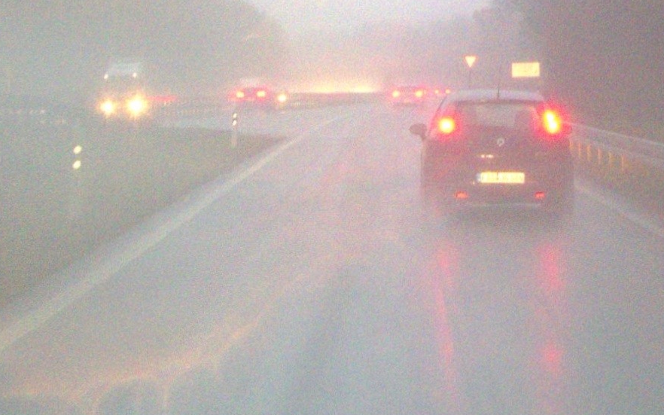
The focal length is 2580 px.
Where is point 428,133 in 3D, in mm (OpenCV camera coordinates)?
(1024, -778, 27373)

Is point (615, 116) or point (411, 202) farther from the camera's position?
point (615, 116)

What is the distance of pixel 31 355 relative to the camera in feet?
47.2

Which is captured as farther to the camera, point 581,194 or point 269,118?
point 269,118

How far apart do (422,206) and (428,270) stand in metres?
0.68

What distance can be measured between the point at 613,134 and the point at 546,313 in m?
3.43

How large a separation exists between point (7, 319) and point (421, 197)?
1114cm

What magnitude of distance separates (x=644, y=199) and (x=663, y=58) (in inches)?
119

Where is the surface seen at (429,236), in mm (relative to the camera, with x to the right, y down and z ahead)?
(1028, 303, 27299)

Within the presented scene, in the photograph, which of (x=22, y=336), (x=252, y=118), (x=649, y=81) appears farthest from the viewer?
(x=252, y=118)

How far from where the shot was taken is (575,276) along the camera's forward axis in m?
27.4

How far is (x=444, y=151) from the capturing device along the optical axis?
2732cm

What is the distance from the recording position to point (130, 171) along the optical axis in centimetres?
2728

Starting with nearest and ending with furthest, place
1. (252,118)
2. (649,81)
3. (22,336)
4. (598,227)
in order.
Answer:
1. (22,336)
2. (598,227)
3. (649,81)
4. (252,118)

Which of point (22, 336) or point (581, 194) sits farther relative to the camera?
point (581, 194)

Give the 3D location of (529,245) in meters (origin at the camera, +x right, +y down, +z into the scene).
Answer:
(2.09, 0.40, 27.31)

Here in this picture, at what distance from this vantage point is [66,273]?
20.3 meters

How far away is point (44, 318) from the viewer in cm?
1661

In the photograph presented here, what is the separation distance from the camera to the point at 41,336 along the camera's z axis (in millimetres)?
15729

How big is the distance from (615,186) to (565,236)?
29.5 inches

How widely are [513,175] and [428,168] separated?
2.94 ft

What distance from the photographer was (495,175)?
27343mm

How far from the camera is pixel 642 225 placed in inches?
1072
